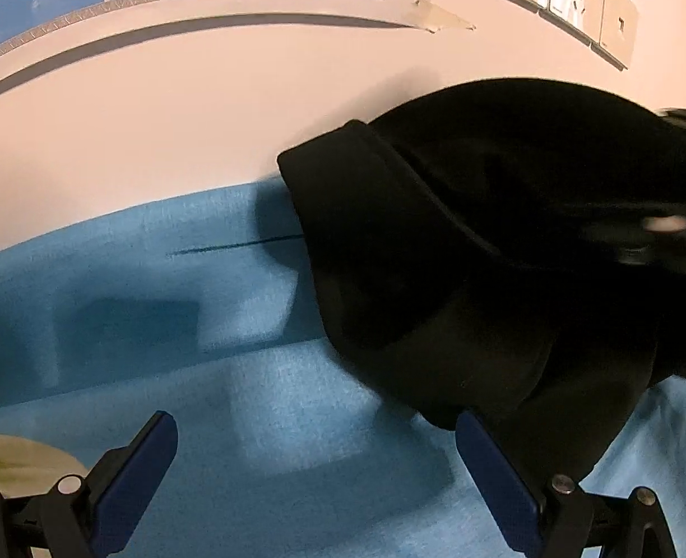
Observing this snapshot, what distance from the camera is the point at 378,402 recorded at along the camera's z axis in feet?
0.528

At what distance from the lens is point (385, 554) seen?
104 millimetres

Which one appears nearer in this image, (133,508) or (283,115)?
(133,508)

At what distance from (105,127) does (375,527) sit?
0.220 meters

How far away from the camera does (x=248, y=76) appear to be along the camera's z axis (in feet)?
0.471

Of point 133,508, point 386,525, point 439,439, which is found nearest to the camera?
point 133,508

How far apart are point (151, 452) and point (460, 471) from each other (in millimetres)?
129

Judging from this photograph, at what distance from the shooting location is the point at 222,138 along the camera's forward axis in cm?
15.9

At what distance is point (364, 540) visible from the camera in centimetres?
10.8

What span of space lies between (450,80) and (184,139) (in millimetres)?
159

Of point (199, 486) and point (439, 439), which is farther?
point (439, 439)

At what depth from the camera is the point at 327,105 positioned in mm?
169

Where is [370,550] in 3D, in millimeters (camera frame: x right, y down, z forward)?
(14, 106, 105)

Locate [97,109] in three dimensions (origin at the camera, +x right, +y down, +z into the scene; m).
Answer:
(-0.114, -0.086, 0.120)

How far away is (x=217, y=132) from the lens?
0.155 meters

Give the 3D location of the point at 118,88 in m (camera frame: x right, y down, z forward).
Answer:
(-0.102, -0.095, 0.120)

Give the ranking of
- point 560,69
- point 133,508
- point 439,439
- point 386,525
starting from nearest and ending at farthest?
point 133,508, point 386,525, point 439,439, point 560,69

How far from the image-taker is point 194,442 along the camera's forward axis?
135 millimetres

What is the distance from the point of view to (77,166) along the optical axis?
131 millimetres

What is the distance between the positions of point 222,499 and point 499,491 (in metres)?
0.109

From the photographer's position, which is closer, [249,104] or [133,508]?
[133,508]

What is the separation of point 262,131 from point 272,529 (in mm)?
186
